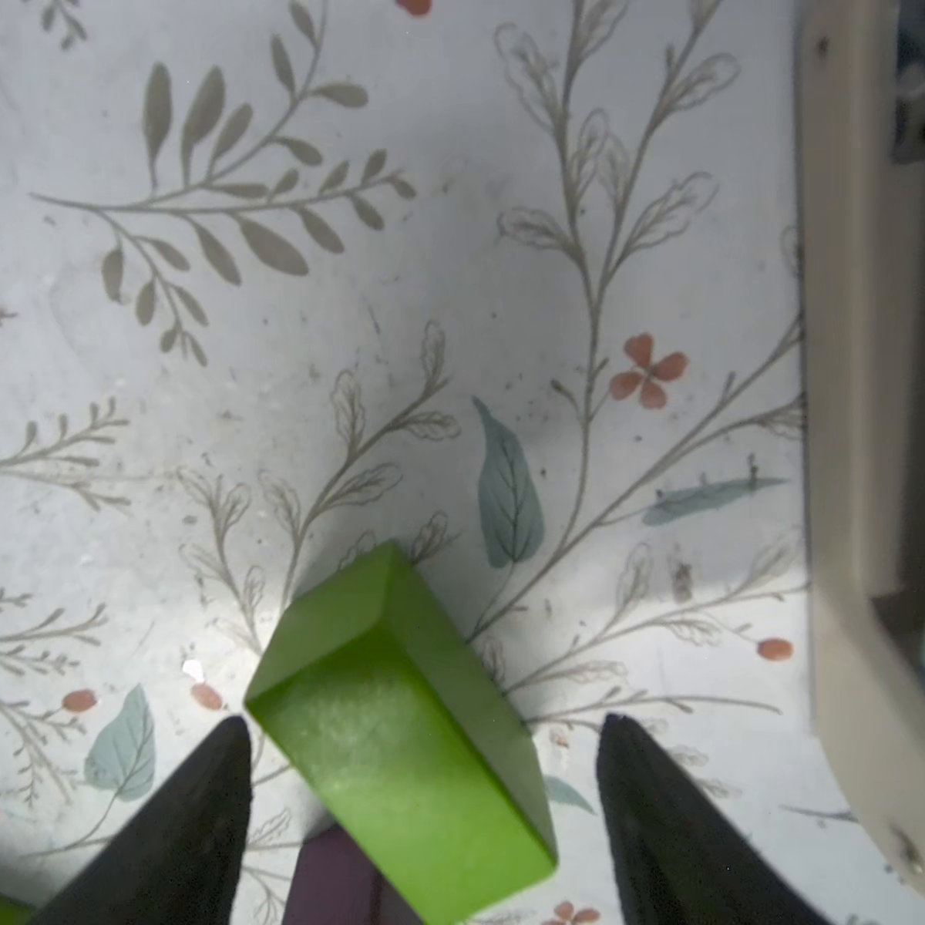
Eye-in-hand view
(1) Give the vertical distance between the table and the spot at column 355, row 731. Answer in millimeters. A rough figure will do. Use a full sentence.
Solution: Measured up from the table, the spot at column 355, row 731 is at 27 mm.
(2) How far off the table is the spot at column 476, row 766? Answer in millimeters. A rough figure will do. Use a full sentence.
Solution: The spot at column 476, row 766 is 27 mm above the table.
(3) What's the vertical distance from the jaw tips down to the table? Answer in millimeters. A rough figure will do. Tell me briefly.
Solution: The tool tip's height over the table is 26 mm.
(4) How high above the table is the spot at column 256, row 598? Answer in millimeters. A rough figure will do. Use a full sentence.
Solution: Measured up from the table, the spot at column 256, row 598 is at 0 mm.
